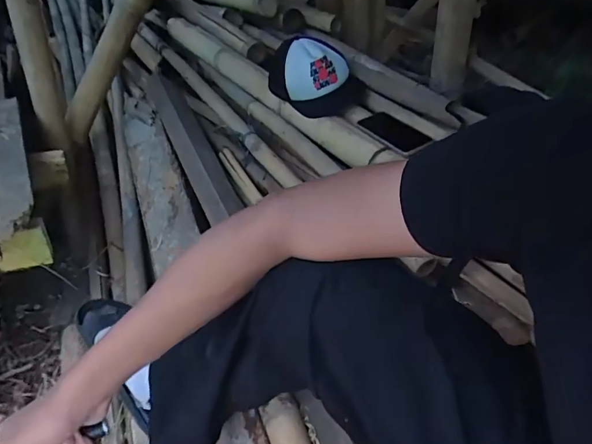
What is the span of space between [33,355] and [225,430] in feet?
1.951

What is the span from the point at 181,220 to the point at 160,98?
42.8 cm

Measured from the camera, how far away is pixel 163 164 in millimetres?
1026

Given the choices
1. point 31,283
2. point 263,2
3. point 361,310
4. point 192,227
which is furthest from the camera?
point 263,2

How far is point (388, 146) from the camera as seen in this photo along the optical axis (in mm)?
856

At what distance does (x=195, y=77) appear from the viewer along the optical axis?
1287mm

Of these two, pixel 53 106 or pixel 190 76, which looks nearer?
pixel 53 106

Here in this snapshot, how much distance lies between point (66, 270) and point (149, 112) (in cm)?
49.0

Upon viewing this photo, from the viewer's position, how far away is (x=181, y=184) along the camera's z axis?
961 mm

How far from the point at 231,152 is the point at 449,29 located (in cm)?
58.2

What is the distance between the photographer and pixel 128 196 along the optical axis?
103.1 cm

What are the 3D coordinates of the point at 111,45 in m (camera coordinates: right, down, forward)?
(-0.458, -0.439, 1.084)

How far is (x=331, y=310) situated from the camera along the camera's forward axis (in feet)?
1.140

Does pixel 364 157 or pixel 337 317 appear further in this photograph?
pixel 364 157

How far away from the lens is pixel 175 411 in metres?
0.507

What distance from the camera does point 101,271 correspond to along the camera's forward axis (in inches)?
36.04

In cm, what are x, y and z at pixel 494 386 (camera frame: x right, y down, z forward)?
(15.8, 13.0, 34.8)

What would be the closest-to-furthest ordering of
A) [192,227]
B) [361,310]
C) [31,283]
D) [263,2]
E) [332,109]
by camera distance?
1. [361,310]
2. [192,227]
3. [332,109]
4. [31,283]
5. [263,2]

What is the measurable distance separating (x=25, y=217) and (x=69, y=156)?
50.4cm

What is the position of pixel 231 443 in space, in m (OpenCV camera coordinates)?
(-0.092, 0.315, 0.625)

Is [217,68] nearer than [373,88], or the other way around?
[373,88]

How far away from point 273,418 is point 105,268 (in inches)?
20.68

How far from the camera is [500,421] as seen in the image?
351 mm
